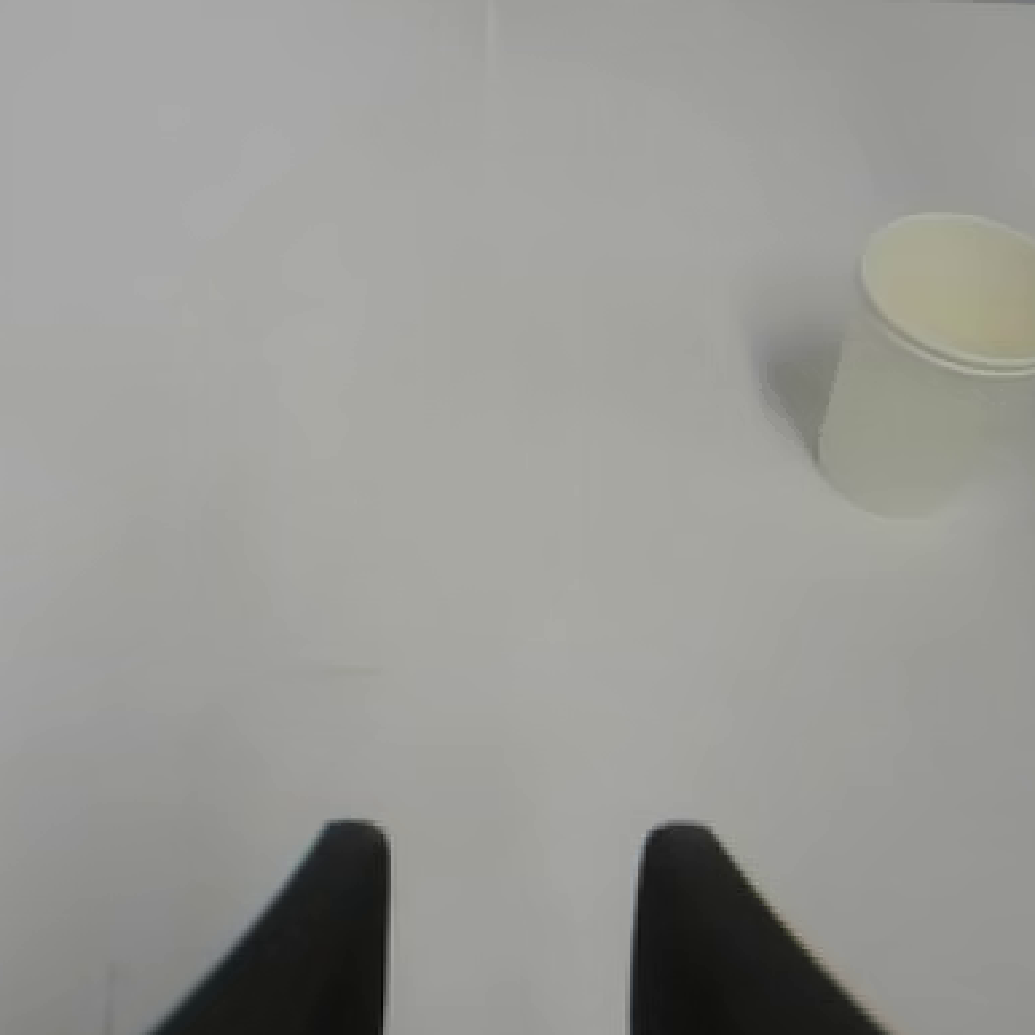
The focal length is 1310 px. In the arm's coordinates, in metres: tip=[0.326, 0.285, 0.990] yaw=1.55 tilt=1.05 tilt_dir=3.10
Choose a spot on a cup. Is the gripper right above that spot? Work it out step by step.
Cup: at (945, 371)
Spot straight below the gripper: below the picture
Error right in the picture ≈ 0.144 m
Error up in the picture ≈ 0.254 m
Picture right, in the arm's axes = (cos(yaw), sin(yaw)) = (cos(1.55), sin(1.55)) = (0.021, 1.000)
Picture up, in the arm's axes = (-sin(yaw), cos(yaw)) = (-1.000, 0.021)
Move = error right × picture right + error up × picture up = 0.144 × (0.021, 1.000) + 0.254 × (-1.000, 0.021) = (-0.251, 0.149) m
New position = tip + move = (0.326, 0.285) + (-0.251, 0.149) = (0.075, 0.434) m
Length of the move = √((-0.251)² + 0.149²) = 0.292 m
Lined up (within 0.02 m)? 0.292 ≥ 0.02, so no
